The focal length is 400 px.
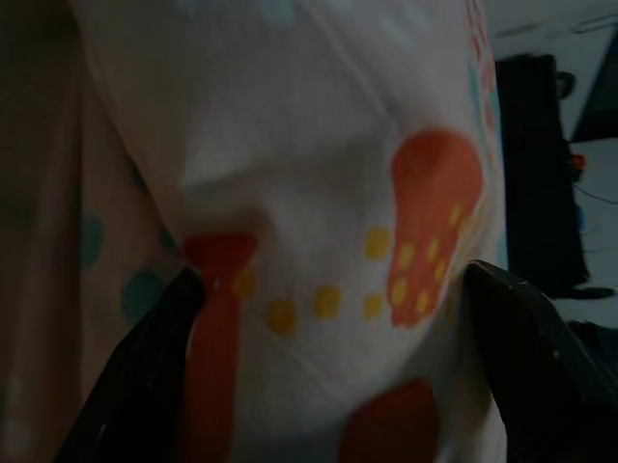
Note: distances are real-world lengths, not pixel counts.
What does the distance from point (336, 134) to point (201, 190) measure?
1.09 inches

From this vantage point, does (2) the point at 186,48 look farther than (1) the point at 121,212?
No

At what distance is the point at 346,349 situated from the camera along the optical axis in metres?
0.075

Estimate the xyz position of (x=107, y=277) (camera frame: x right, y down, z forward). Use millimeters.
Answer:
(-55, 13, 104)

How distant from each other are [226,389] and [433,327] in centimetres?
4.7

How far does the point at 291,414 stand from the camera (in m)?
0.073

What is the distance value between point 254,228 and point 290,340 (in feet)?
0.071

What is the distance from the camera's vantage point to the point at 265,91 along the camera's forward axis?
71 mm

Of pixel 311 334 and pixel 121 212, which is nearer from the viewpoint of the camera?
pixel 311 334

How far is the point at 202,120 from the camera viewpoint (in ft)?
0.228

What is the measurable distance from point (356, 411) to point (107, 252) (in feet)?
0.244

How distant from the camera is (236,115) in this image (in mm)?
71

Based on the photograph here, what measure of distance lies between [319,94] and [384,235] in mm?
30

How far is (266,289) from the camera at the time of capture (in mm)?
73

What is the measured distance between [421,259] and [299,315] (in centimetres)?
3.0

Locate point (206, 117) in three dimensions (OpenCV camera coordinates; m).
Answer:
(-0.019, -0.020, 0.070)

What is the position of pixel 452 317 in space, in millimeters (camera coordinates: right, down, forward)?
(33, 21, 95)

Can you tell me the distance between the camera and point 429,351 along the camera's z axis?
89 millimetres

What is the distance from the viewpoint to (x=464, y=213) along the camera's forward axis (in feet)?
0.315

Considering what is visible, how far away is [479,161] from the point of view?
3.78 inches
